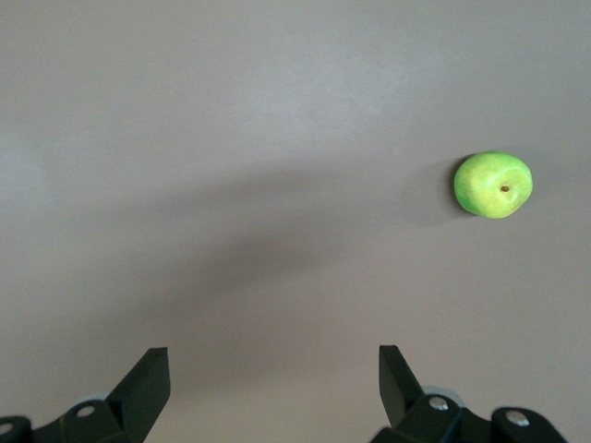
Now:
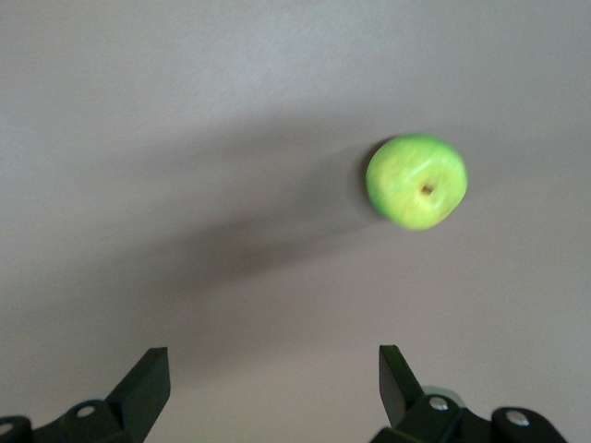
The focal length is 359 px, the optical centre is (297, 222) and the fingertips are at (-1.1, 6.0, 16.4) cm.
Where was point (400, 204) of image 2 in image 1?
[485, 198]
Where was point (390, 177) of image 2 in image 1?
[479, 179]
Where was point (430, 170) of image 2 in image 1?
[509, 174]
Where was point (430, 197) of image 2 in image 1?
[507, 194]
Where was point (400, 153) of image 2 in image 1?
[486, 162]
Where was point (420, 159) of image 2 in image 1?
[502, 166]
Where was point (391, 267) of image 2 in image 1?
[466, 253]
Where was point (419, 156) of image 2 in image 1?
[501, 164]
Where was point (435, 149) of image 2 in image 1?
[511, 159]
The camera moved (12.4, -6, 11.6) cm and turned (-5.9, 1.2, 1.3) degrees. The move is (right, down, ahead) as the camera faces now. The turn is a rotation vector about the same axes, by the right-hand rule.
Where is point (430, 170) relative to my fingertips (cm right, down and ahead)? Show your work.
In image 1: (509, 174)
Lens distortion: small
Without the rotation = (509, 174) rotated by (5.9, -1.2, -1.3) degrees = (502, 132)
Shift in x = 502 - 430 = 72 px
Pixels from centre = 502 - 297 = 205 px
Depth = (focal length · move right - pixels from centre · move ahead) / shift = (359 · 12.4 - 205 · 11.6) / 72 = (4451.6 - 2378) / 72 = 2073.6 / 72 = 28.8 cm
Right of the camera = (x - centre x) · depth / focal length = (430 - 297) · 28.8 / 359 = 10.7 cm
Down from the camera = (y - centre y) · depth / focal length = (170 - 222) · 28.8 / 359 = -4.2 cm
From the fingertips = (right, down, depth) - fingertips = (10.7, -4.2, 28.8) - (-1.1, 6.0, 16.4) = (11.8, -10.2, 12.4) cm
Would the fingertips close on that exact spot? no
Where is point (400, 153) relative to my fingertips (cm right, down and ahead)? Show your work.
In image 1: (486, 162)
Lens distortion: small
Without the rotation = (486, 162) rotated by (5.9, -1.2, -1.3) degrees = (479, 120)
Shift in x = 479 - 400 = 79 px
Pixels from centre = 479 - 297 = 182 px
Depth = (focal length · move right - pixels from centre · move ahead) / shift = (359 · 12.4 - 182 · 11.6) / 79 = (4451.6 - 2111.2) / 79 = 2340.4 / 79 = 29.6 cm
Right of the camera = (x - centre x) · depth / focal length = (400 - 297) · 29.6 / 359 = 8.5 cm
Down from the camera = (y - centre y) · depth / focal length = (153 - 222) · 29.6 / 359 = -5.7 cm
From the fingertips = (right, down, depth) - fingertips = (8.5, -5.7, 29.6) - (-1.1, 6.0, 16.4) = (9.6, -11.7, 13.2) cm
Would the fingertips close on that exact spot? no
